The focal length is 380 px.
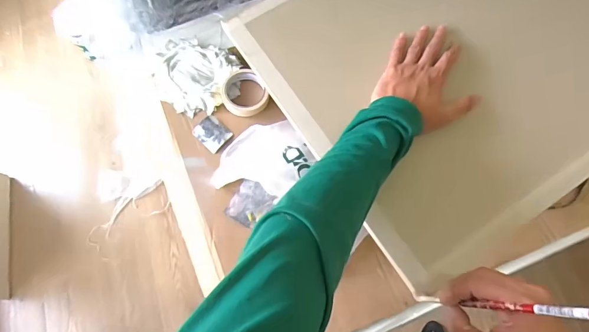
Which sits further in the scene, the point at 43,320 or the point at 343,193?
the point at 43,320

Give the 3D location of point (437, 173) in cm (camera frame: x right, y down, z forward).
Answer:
(18.6, 1.0, 48.9)

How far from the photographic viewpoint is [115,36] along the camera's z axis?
59.15 inches

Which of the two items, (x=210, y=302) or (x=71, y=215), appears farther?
(x=71, y=215)

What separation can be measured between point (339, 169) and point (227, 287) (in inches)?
5.98

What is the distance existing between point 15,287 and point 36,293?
7.5 centimetres

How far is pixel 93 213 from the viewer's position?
1503 mm

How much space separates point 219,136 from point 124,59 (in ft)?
3.393

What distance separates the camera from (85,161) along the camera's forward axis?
1.538 metres

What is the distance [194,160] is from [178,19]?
413 mm

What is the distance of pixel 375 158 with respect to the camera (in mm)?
394

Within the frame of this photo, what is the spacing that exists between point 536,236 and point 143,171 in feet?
4.424

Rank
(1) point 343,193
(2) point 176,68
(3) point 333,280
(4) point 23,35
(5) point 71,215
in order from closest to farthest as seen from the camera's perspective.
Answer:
(3) point 333,280, (1) point 343,193, (2) point 176,68, (5) point 71,215, (4) point 23,35

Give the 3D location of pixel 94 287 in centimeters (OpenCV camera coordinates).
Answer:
(-74.3, 45.1, 140.4)

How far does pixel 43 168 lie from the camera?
1520 millimetres

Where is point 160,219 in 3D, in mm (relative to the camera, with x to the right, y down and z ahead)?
(-528, 210, 1485)

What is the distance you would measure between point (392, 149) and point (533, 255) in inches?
17.46

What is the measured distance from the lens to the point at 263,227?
310mm

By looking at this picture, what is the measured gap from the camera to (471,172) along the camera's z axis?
19.46 inches

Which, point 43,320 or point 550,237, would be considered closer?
point 550,237

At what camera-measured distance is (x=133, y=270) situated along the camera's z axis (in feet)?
4.684

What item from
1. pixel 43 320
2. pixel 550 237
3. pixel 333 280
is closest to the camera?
pixel 333 280

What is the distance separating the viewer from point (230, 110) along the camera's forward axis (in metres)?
0.762
